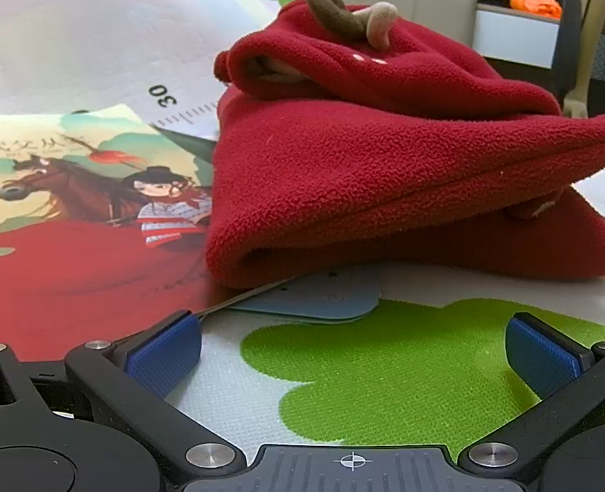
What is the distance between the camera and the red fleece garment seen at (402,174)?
16.0 centimeters
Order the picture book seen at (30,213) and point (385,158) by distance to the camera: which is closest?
Point (385,158)
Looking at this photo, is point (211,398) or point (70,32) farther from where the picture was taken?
Point (70,32)
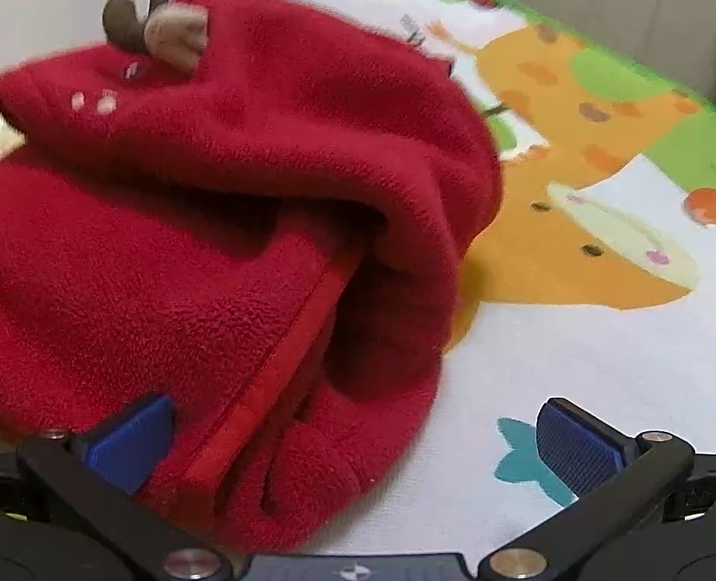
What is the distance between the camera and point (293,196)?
17.2 centimeters
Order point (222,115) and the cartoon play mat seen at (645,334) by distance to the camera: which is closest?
Point (222,115)
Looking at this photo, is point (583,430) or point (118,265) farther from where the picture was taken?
Point (118,265)
